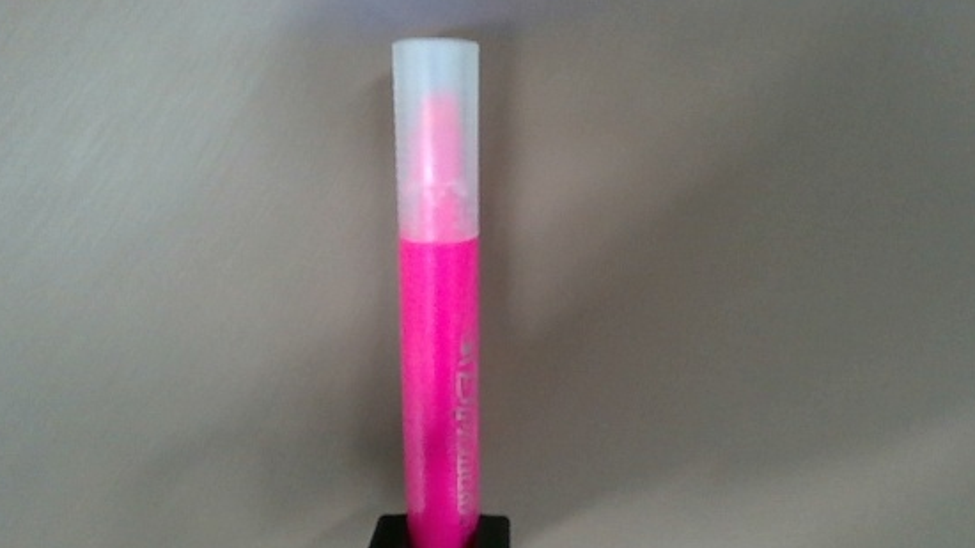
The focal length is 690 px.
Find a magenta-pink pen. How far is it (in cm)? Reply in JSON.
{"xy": [435, 68], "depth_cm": 11.8}
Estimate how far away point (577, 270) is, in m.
0.15
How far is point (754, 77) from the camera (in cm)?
14.2
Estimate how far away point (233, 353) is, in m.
0.16
